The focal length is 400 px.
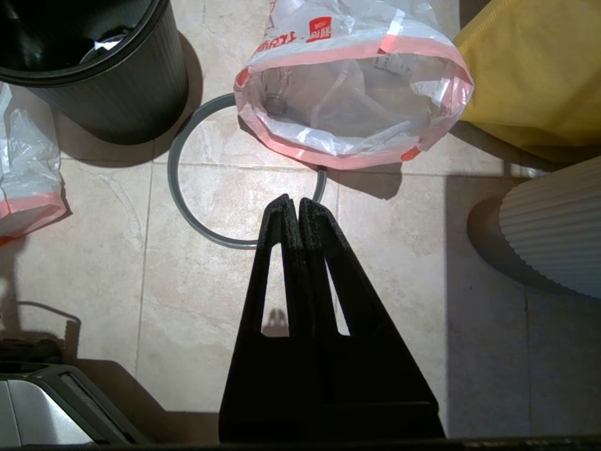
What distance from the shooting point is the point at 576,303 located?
0.69 m

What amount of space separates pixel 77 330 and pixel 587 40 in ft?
2.51

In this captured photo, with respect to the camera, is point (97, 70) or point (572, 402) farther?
point (572, 402)

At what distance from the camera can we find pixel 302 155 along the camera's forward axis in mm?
651

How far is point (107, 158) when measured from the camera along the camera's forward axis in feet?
2.11

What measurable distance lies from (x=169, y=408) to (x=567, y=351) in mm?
636

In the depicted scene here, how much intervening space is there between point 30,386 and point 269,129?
456 mm

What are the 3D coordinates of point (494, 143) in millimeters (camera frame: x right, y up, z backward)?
(323, 137, -704)

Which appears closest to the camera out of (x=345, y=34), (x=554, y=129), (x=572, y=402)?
(x=345, y=34)

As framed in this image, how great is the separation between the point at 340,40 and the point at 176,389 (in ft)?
1.77

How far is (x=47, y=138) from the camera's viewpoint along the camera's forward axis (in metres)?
0.61

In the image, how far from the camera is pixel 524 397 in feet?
2.16

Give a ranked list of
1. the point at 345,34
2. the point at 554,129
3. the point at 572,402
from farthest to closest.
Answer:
the point at 572,402, the point at 554,129, the point at 345,34

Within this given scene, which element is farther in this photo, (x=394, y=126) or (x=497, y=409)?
(x=497, y=409)

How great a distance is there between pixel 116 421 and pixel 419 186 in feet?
1.80

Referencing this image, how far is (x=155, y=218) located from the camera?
25.13 inches

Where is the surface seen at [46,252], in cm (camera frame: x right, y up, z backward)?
(-40.9, -4.4, -61.4)

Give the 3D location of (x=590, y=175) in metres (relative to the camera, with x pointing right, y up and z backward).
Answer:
(0.313, 0.054, -0.460)

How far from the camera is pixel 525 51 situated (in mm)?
513

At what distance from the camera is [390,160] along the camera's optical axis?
52.3 cm

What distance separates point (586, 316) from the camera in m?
0.69

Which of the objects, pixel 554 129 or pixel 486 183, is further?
pixel 486 183

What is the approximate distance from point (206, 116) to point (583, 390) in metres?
0.75
